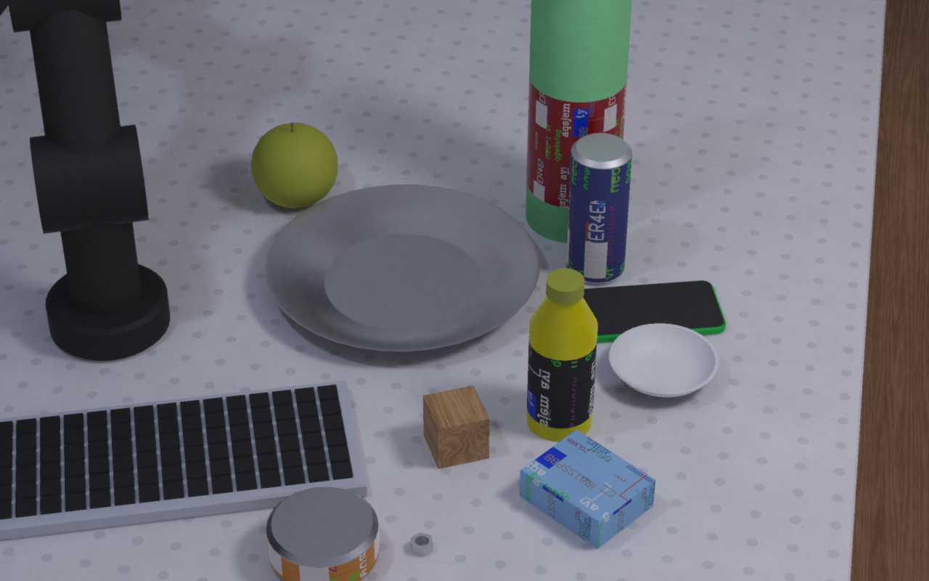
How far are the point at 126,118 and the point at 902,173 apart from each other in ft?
6.173

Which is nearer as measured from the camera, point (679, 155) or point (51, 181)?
point (51, 181)

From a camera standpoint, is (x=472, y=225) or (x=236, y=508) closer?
(x=236, y=508)

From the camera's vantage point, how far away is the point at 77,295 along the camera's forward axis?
1656mm

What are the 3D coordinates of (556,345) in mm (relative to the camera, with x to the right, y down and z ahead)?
(72, 43, 1527)

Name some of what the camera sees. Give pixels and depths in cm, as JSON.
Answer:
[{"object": "can", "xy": [599, 207], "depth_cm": 169.7}, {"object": "keyboard", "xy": [175, 458], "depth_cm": 154.9}]

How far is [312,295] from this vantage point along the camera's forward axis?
1.727m

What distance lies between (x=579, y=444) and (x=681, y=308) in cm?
22.5

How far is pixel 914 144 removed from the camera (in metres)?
3.548

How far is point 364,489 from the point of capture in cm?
153.3

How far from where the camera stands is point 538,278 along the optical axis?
1762mm

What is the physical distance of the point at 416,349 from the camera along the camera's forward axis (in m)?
1.646

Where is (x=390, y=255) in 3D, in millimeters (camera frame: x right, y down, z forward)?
(-68, -32, 1782)

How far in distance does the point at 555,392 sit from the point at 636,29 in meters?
0.672

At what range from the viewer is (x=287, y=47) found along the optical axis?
81.81 inches

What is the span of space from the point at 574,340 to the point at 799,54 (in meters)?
0.671

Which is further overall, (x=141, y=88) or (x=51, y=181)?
(x=141, y=88)

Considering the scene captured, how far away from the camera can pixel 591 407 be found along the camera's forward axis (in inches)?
62.48
